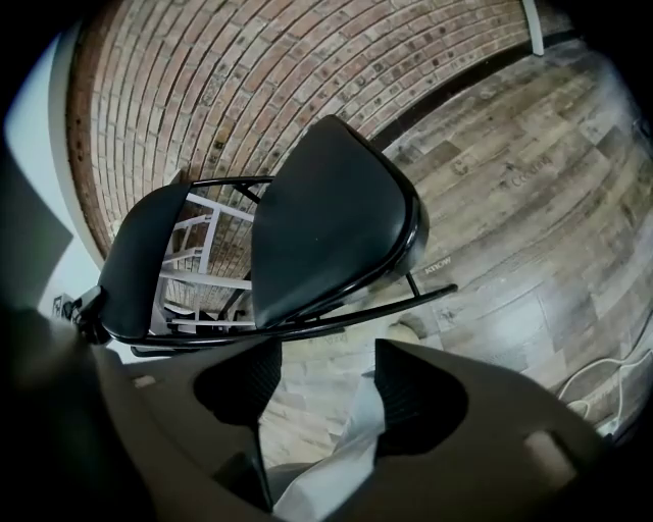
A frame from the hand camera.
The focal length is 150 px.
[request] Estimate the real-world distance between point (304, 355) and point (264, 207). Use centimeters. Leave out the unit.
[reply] 73.5
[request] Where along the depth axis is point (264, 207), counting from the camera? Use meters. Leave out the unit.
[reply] 0.379
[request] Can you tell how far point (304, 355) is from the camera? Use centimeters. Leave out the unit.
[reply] 73.8
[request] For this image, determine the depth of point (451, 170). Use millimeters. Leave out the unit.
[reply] 410
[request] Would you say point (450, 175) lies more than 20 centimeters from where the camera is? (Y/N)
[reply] Y
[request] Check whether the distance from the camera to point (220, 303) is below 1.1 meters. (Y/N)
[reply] N
